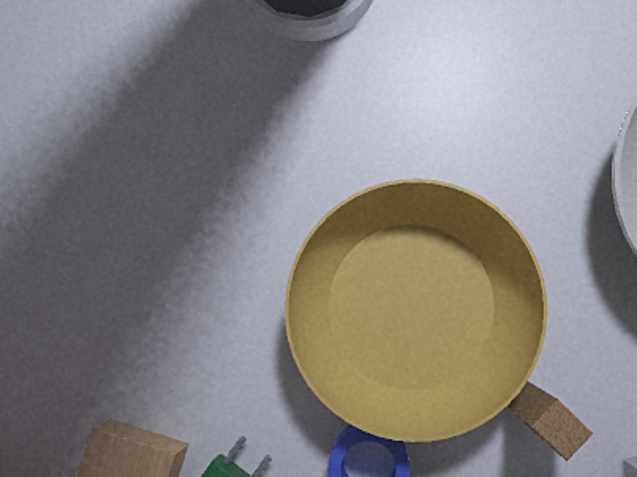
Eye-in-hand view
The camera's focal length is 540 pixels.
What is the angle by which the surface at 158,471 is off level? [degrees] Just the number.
1
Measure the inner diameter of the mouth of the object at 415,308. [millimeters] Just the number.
136
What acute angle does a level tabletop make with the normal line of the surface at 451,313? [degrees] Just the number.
90
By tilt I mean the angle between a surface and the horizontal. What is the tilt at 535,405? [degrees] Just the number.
90
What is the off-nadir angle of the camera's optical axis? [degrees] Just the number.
9
